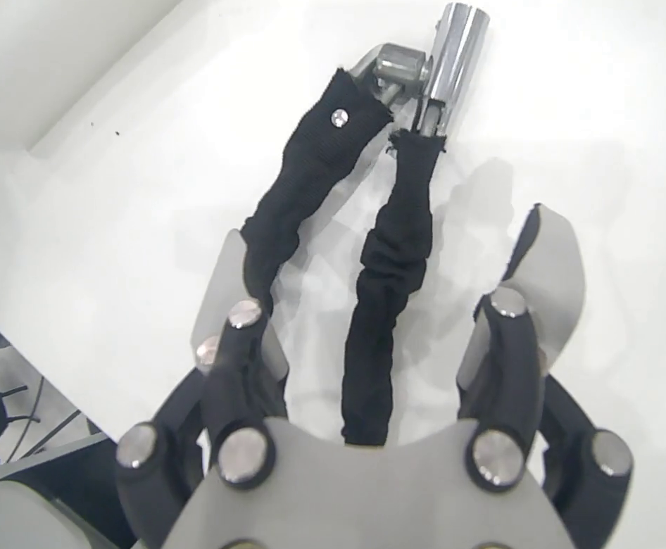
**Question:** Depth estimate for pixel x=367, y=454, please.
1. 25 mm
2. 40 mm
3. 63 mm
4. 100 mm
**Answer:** 3. 63 mm

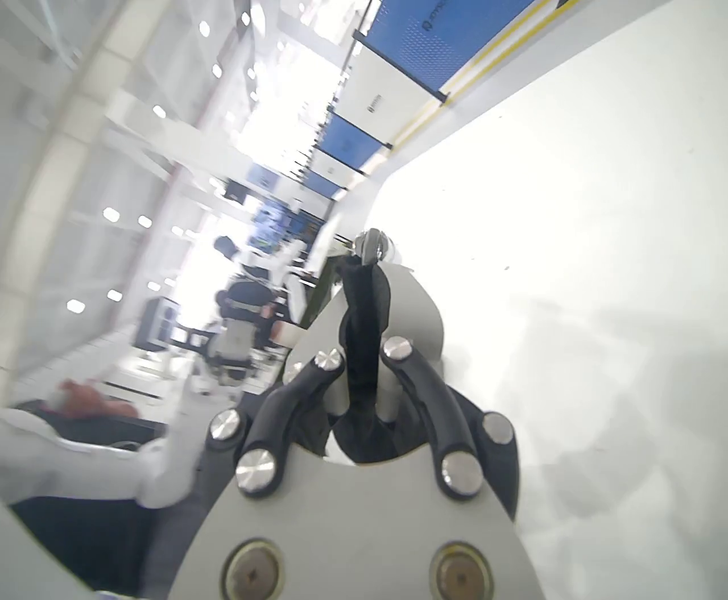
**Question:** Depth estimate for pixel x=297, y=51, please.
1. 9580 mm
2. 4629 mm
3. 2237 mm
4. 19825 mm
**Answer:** 2. 4629 mm

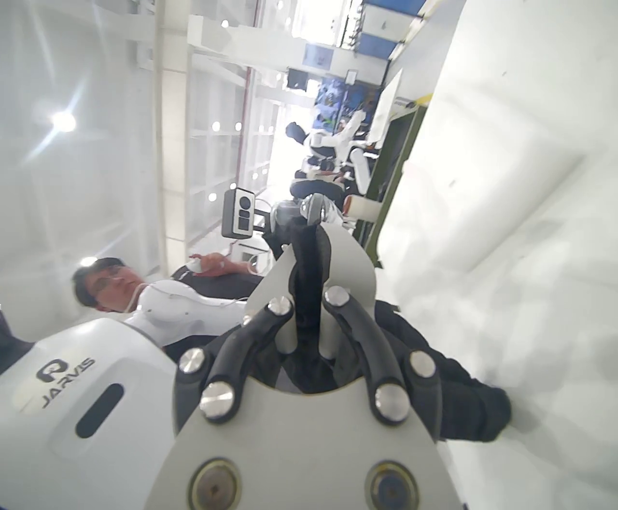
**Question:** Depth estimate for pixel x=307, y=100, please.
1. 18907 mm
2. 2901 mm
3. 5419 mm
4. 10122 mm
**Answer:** 3. 5419 mm

